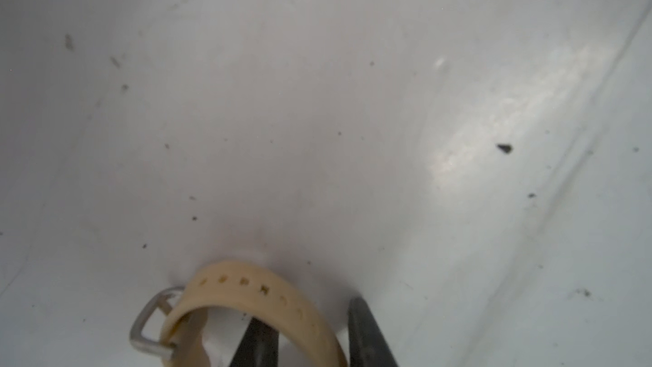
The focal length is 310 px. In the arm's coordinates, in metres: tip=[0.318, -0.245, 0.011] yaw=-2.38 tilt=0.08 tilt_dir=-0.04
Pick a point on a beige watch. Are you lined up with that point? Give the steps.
Beige watch: pixel (249, 282)
Going straight down, the gripper lands at: (322, 319)
Offset right in the picture ≈ -0.020 m
Offset up in the picture ≈ 0.019 m
Picture right, in the arm's axes = (cos(yaw), sin(yaw)) = (cos(-2.38), sin(-2.38)) = (-0.724, -0.690)
Picture up, in the arm's axes = (-sin(yaw), cos(yaw)) = (0.690, -0.724)
Move = offset right × picture right + offset up × picture up = -0.020 × (-0.724, -0.690) + 0.019 × (0.690, -0.724) = (0.028, 0.000) m
New position = tip + move = (0.318, -0.245) + (0.028, 0.000) = (0.346, -0.245) m
Distance to move = √(0.028² + 0.000²) = 0.028 m
Lined up (within 0.02 m)? 0.028 ≥ 0.02, so no
